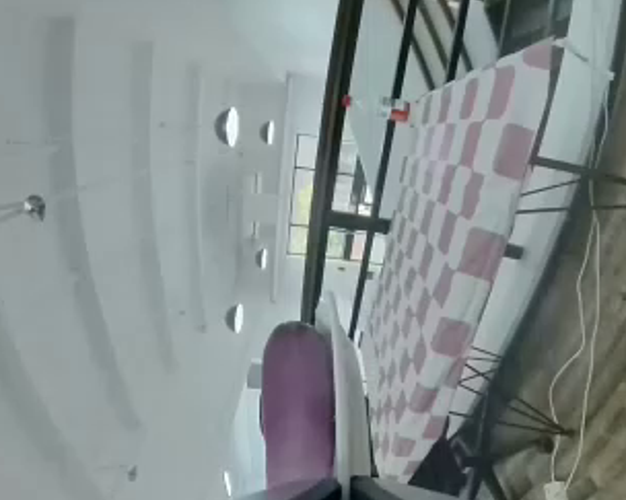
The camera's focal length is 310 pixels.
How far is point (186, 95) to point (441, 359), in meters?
5.77
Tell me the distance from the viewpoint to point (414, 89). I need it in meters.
2.36
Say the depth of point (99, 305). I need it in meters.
3.53
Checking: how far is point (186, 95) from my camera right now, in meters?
5.05
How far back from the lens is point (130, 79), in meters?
3.92
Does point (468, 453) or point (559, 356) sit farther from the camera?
point (468, 453)
